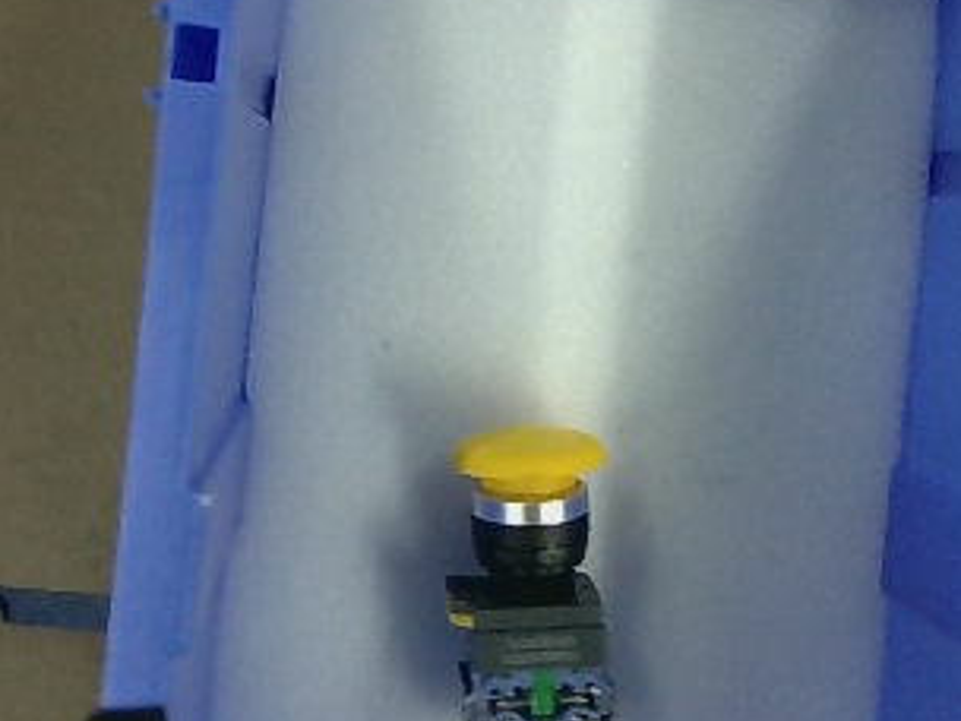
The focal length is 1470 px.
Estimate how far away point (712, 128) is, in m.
0.387
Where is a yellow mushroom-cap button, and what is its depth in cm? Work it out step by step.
Location: (513, 460)
Opposite edges: (456, 464), (599, 464)
Apparent size = 599 - 456 = 143 px
Actual size: about 3.5 cm
Distance = focal length * actual size / apparent size = 1470 * 3.5 / 143 = 36.0 cm
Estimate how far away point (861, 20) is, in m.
0.391
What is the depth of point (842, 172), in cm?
39.0
